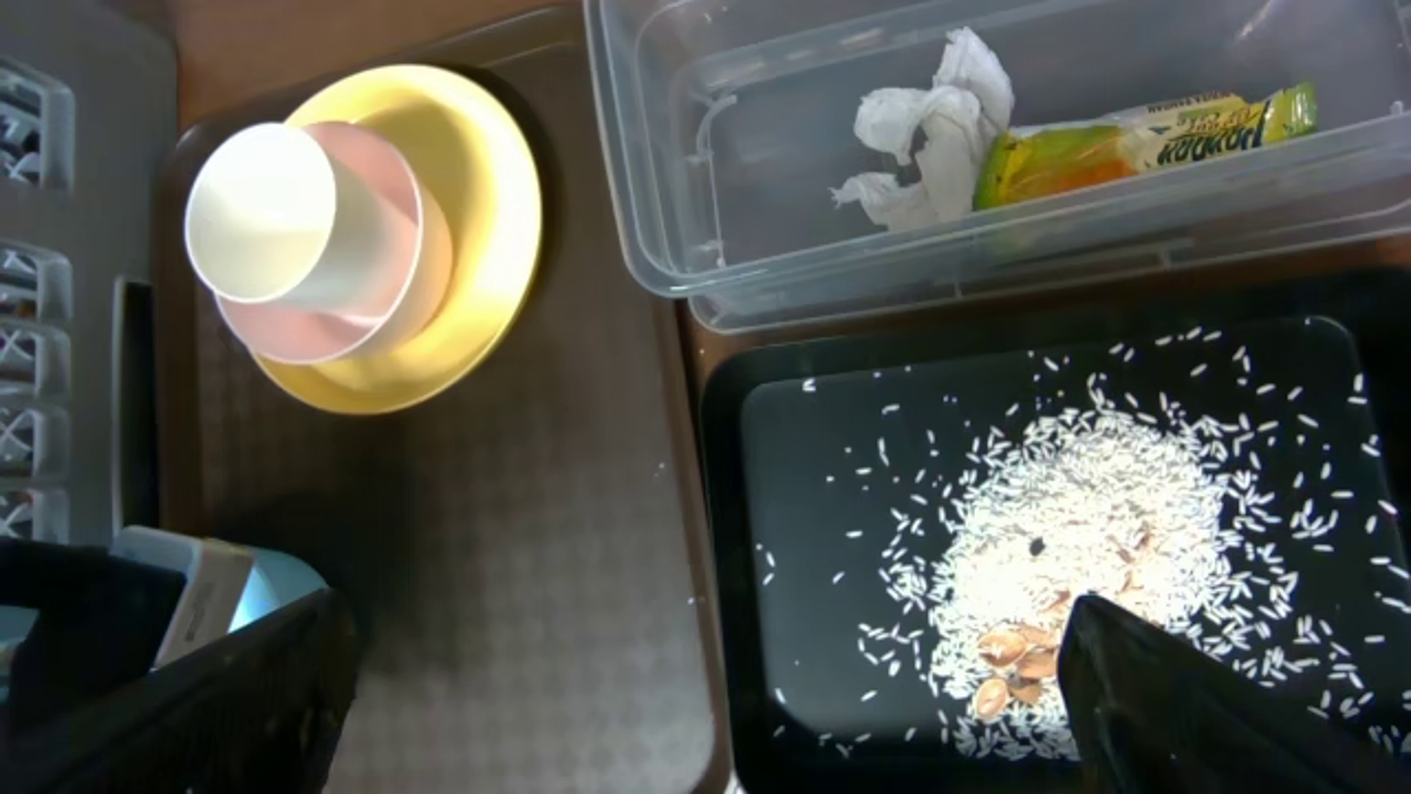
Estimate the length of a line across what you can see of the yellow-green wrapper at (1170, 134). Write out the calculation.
Physical span ≈ 13.2 cm
Edges: (982, 172), (1315, 105)
Span in pixels = √((1315 − 982)² + (172 − 105)²) = 340 px
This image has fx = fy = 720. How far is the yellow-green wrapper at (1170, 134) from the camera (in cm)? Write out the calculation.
Distance = focal length × physical span ÷ span in pixels = 720 × 13.2 ÷ 340 = 28.0 cm
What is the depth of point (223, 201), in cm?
30.5
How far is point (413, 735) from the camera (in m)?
0.35
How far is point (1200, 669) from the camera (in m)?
0.07
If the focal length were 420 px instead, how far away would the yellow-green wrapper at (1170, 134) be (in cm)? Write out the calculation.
Distance = focal length × physical span ÷ span in pixels = 420 × 13.2 ÷ 340 = 16.3 cm
